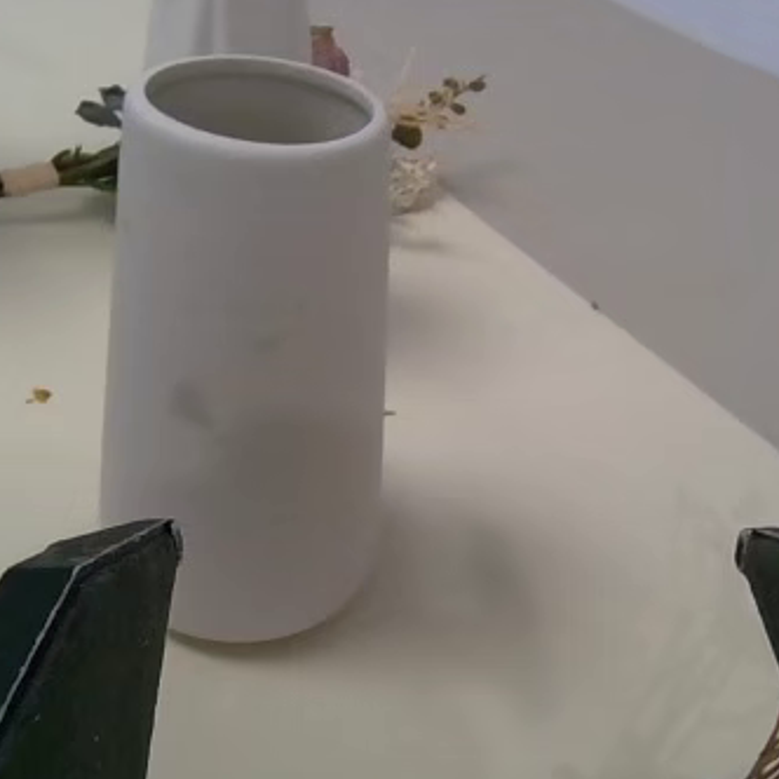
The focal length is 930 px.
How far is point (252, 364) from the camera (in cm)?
20.1
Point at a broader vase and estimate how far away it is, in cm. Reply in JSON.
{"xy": [247, 317], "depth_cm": 19.5}
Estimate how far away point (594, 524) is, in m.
0.325
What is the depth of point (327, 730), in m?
0.244
